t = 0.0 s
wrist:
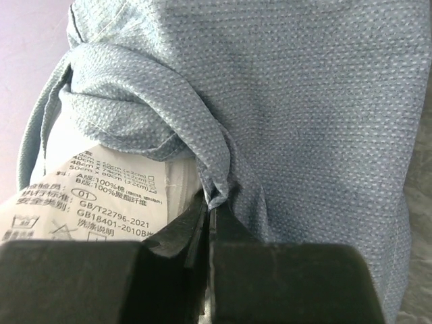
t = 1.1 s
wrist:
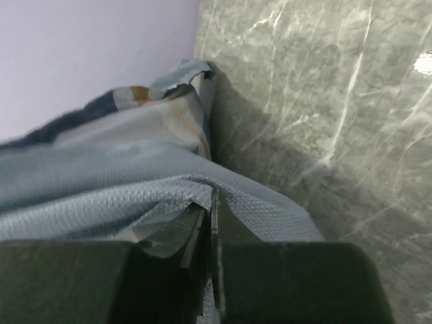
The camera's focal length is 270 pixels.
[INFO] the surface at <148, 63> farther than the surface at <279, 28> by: 30.6 centimeters
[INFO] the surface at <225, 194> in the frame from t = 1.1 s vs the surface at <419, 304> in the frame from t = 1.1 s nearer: the surface at <225, 194> in the frame from t = 1.1 s
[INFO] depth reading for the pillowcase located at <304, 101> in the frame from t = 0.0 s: 13.1 centimeters
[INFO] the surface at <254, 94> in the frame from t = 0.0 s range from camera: 13.0 centimeters
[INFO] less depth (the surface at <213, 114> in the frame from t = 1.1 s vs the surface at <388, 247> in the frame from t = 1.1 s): the surface at <388, 247> in the frame from t = 1.1 s
